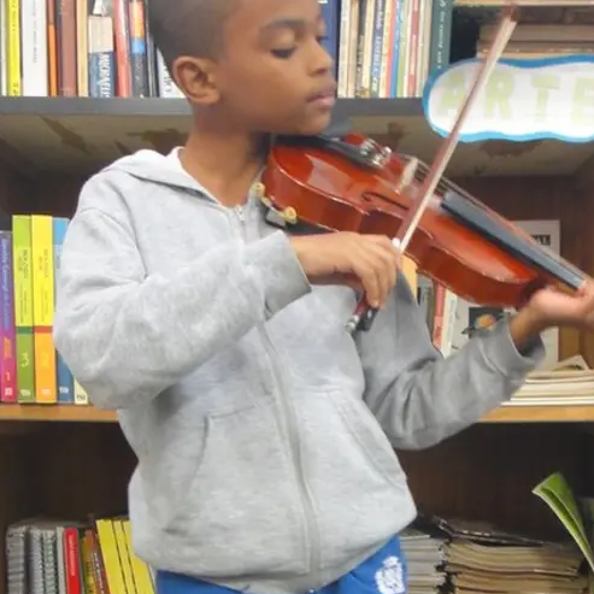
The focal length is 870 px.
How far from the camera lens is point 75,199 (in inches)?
55.0

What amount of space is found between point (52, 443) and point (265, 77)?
87cm

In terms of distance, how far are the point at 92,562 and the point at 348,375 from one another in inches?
25.4

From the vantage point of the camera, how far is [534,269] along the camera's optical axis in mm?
725

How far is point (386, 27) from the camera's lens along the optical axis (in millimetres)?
1125

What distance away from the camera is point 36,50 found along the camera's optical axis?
111cm

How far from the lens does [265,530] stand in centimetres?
68

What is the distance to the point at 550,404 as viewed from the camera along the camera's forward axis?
3.57 feet

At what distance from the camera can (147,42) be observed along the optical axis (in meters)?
1.13

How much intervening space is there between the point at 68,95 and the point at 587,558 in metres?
0.89

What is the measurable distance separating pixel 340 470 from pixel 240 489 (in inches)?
3.3

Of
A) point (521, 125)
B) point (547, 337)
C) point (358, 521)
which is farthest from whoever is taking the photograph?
point (547, 337)

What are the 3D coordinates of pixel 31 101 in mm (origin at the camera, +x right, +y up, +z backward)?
(-322, 237, -1067)

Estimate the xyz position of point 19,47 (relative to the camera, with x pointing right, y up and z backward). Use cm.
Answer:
(-35, 31, -111)

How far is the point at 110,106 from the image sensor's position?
107 cm

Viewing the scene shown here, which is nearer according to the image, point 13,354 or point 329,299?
point 329,299

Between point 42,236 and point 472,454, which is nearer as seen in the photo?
point 42,236

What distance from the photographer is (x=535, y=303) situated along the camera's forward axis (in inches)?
27.8

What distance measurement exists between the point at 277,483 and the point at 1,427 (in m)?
0.61

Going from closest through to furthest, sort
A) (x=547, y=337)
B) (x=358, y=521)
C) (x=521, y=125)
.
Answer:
(x=358, y=521) → (x=521, y=125) → (x=547, y=337)

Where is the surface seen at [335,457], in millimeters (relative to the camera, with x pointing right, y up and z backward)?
(31, -130, -706)

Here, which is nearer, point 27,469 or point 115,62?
point 115,62

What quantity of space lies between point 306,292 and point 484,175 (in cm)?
80
